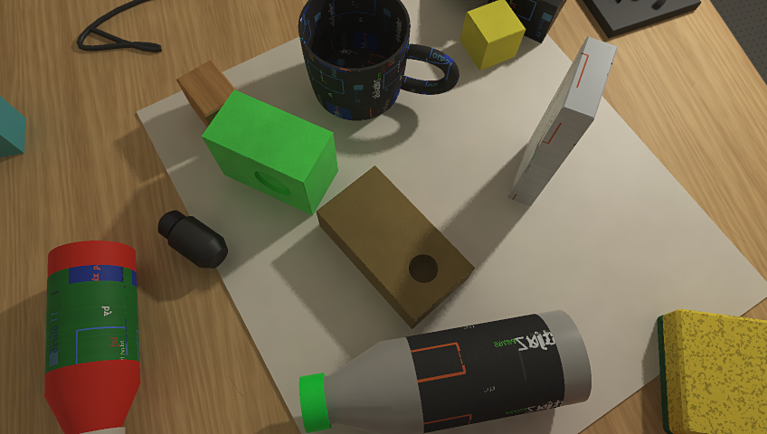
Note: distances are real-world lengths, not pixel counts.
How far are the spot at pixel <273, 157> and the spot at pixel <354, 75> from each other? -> around 0.073 meters
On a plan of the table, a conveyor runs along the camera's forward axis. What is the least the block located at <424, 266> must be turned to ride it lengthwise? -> around 44°
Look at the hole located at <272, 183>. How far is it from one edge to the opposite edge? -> around 0.026 meters
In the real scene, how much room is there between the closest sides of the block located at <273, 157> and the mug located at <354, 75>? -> around 0.036 meters
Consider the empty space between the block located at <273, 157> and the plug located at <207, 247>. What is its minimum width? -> around 0.038 meters
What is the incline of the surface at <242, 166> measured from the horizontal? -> around 90°
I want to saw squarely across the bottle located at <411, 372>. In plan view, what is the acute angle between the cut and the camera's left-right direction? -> around 77°
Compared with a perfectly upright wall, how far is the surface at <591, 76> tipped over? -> around 90°
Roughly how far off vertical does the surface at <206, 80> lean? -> around 90°
